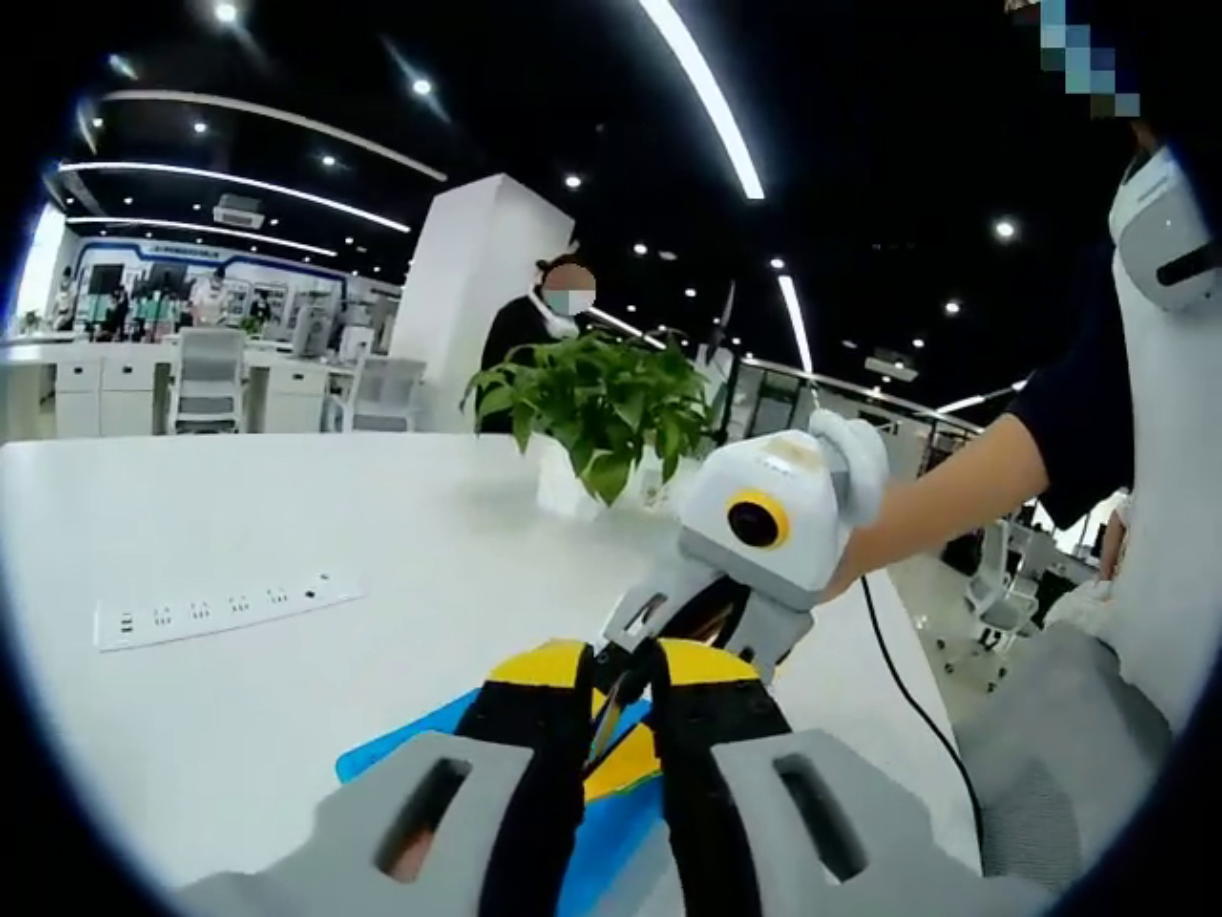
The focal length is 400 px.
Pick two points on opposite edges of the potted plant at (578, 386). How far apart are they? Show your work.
True size ~ 35.7 cm
Edge pixels: (518, 348), (689, 457)
Size in the image = sqrt((689 - 518)**2 + (457 - 348)**2) = 203 px
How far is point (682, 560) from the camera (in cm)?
19.1
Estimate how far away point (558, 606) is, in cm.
39.5
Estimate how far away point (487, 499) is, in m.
0.651
